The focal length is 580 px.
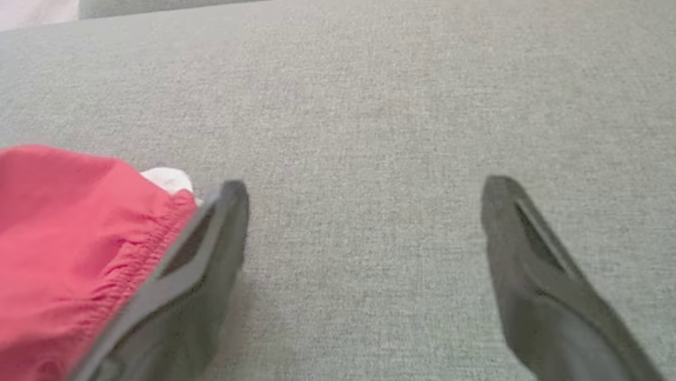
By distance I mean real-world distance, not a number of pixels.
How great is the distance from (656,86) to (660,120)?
0.028m

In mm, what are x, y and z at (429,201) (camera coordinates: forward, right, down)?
(241, 38, 5)

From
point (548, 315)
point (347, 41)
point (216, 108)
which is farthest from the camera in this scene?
point (347, 41)

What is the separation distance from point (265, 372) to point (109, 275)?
0.207 ft

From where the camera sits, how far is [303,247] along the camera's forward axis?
236 mm

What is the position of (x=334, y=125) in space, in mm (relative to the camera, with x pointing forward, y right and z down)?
(287, -2, -33)

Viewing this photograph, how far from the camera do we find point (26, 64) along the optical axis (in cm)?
41.0

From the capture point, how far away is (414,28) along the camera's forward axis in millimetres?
351

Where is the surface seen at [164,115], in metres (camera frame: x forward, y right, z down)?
(0.319, -0.096, -0.041)

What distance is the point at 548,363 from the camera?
7.9 cm

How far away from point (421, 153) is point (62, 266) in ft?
0.495

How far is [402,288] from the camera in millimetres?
215

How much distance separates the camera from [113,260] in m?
0.212

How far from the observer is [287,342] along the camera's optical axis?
0.209 m

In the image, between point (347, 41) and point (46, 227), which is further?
point (347, 41)

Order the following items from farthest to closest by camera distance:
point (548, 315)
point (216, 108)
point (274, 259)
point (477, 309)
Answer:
point (216, 108) → point (274, 259) → point (477, 309) → point (548, 315)

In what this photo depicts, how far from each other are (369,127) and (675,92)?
0.480 ft

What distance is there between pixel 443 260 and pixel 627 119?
0.377 feet

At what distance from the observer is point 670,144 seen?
0.243 meters

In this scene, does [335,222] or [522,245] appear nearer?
[522,245]

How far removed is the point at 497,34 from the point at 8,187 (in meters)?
0.262

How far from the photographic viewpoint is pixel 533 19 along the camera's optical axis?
0.340 m

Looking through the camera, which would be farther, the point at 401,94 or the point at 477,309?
the point at 401,94
